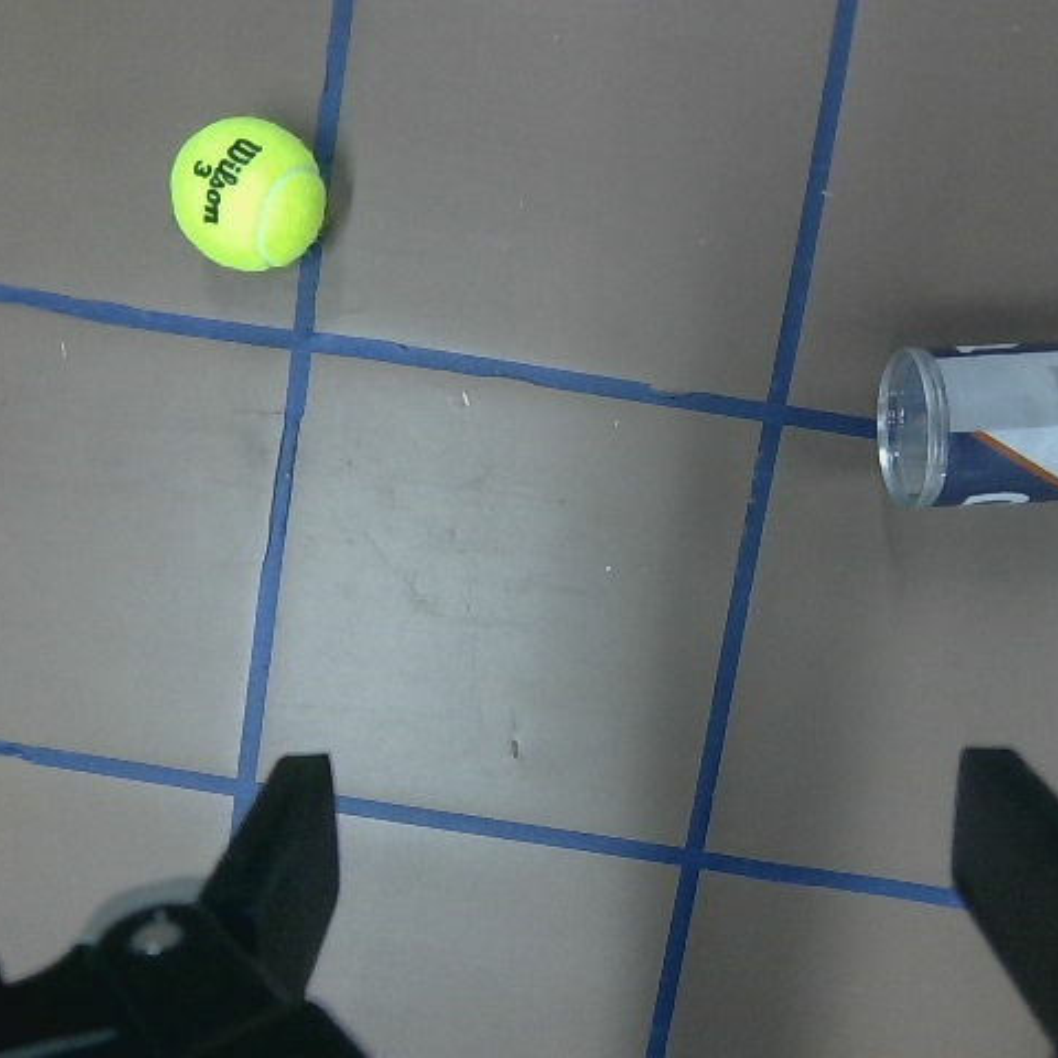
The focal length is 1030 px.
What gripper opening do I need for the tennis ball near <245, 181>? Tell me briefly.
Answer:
It measures about 0.065 m.
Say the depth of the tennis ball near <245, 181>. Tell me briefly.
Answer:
0.438 m.
